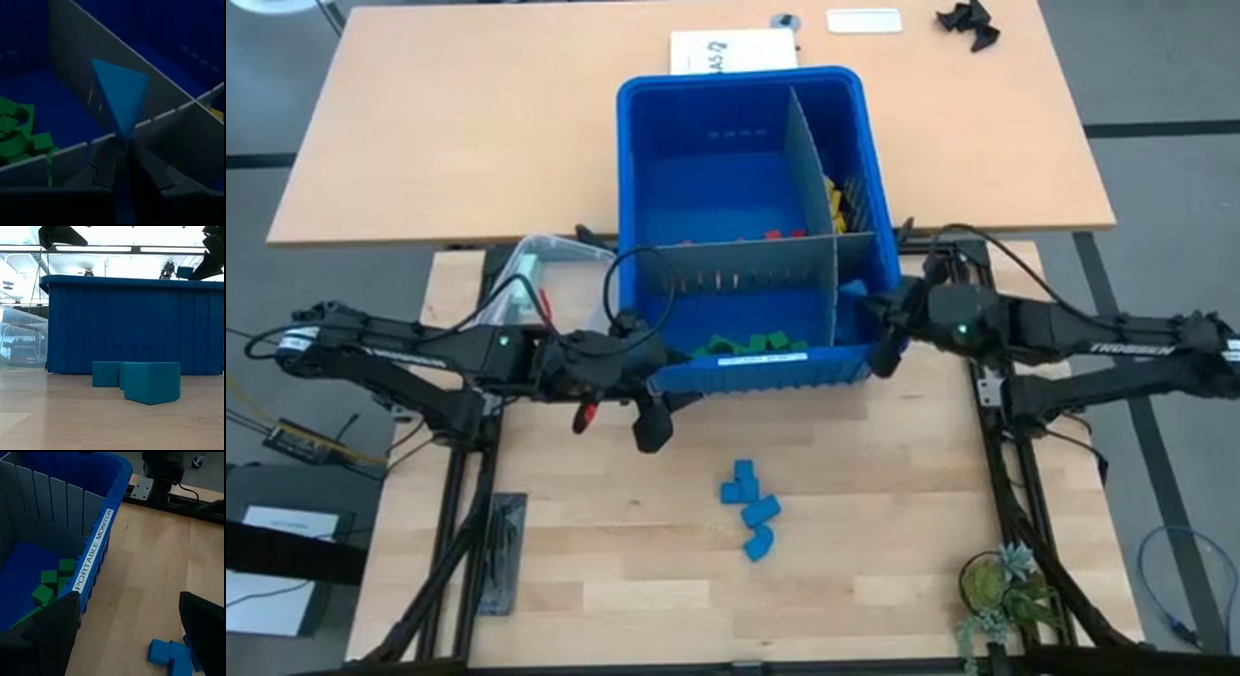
- Work out whether pixel (142,41) or the green blocks located at (4,124) is the more distant one.
- pixel (142,41)
- Of the two, pixel (206,18) and pixel (18,113), which is closest to the camera?
- pixel (18,113)
- Say how far the green blocks located at (4,124) is from pixel (142,41). Answer in m. Roughly is fine.
- 0.47 m
- How far away does pixel (129,18) sit from the point where this was shot, in m? Roughly is fine.
- 0.55 m
- What's the distance to pixel (71,121) from the camera position, in m? Roughly is fine.
- 0.40 m
- How far from the camera would you say pixel (27,43) is, in m? Roughly is fine.
- 0.40 m
- What distance separates pixel (129,18) from pixel (27,43), in m? Roughly is fine.
- 0.29 m
